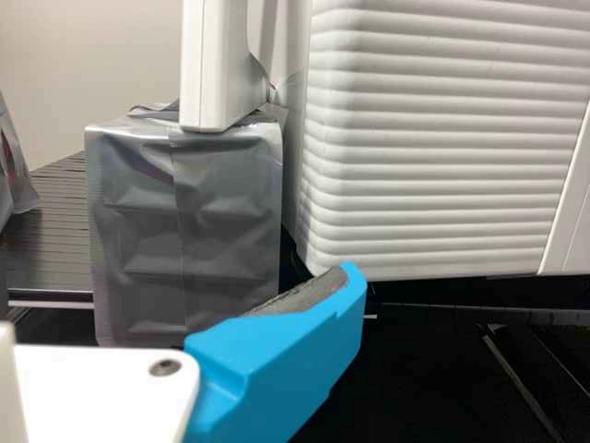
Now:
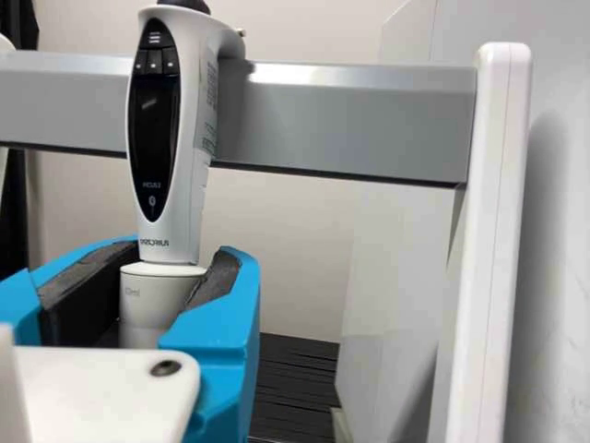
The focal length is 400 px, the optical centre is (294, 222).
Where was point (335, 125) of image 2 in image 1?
out of view
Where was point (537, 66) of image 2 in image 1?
out of view
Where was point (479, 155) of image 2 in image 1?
out of view
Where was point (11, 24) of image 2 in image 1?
out of view
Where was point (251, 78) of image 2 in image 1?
out of view
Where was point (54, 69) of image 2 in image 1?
out of view
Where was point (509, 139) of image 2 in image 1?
out of view
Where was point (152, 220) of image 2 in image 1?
out of view
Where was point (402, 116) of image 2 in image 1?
out of view
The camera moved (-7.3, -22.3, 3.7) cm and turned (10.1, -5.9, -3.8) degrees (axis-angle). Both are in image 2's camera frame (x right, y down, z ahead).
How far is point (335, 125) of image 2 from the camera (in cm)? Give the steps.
Match in image 1: out of view, so can't triangulate
Estimated depth ≈ 18.2 cm
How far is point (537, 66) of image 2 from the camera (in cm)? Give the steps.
Match in image 1: out of view, so can't triangulate
Estimated depth ≈ 20.0 cm
